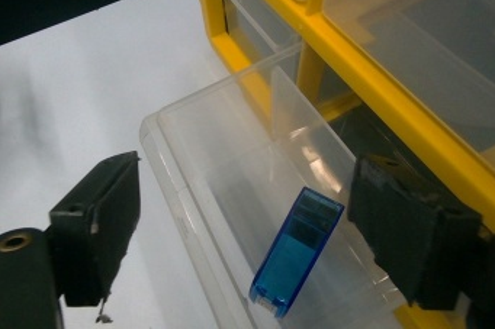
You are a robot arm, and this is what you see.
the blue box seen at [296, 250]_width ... 0.020 m.
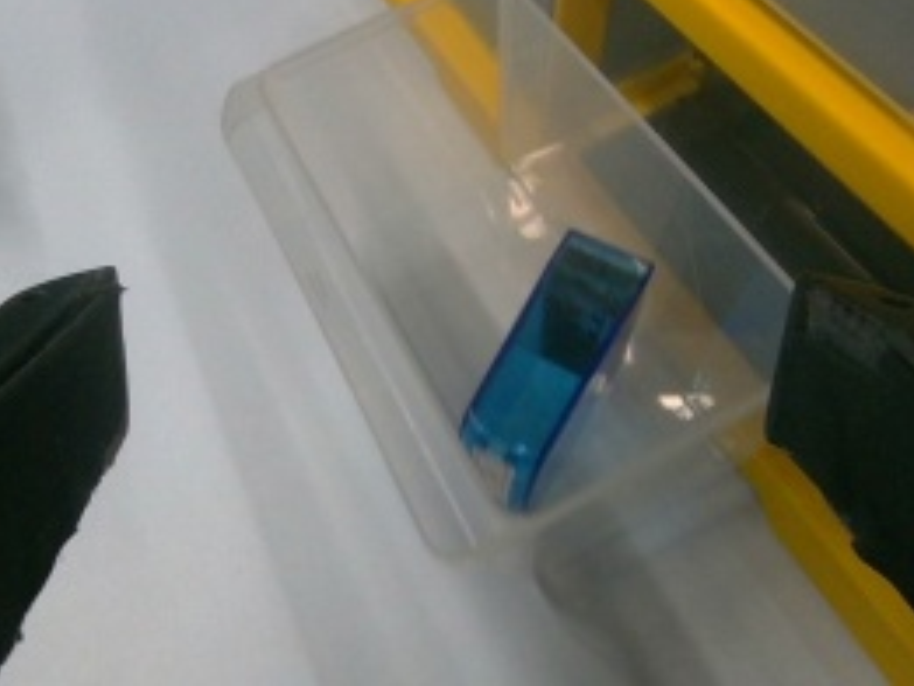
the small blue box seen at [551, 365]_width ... 0.020 m.
